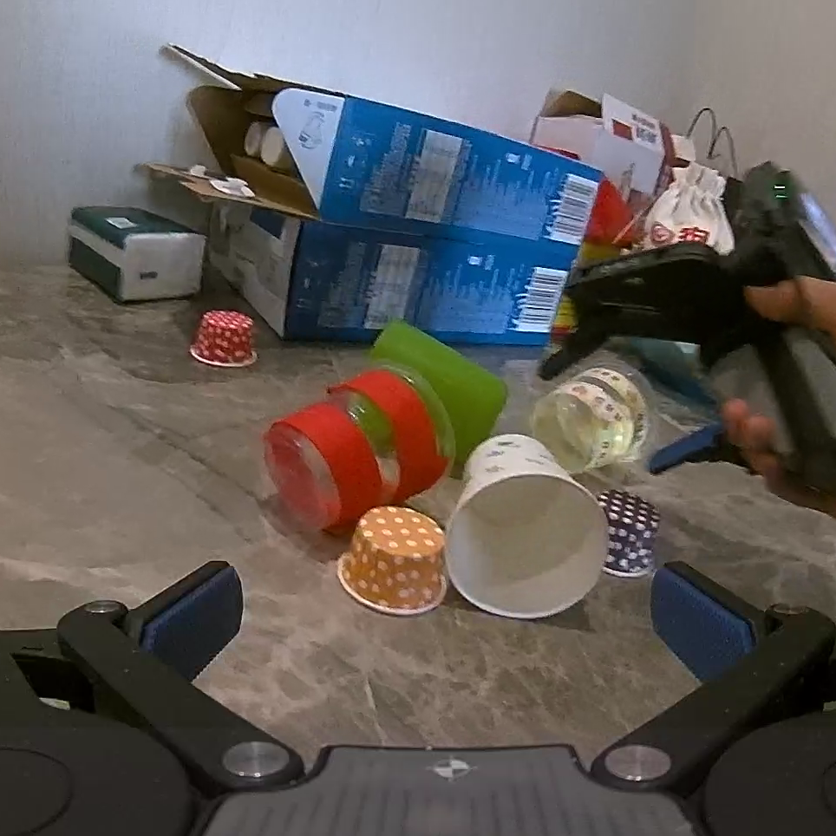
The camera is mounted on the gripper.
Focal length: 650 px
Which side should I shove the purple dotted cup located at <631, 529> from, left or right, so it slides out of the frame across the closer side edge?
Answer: left
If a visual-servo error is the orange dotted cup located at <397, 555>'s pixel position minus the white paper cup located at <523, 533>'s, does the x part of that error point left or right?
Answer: left
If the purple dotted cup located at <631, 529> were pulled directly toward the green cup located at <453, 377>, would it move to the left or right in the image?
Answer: left
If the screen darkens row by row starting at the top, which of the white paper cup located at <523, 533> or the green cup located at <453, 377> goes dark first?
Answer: the green cup
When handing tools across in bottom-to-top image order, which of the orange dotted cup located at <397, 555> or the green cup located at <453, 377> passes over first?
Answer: the orange dotted cup
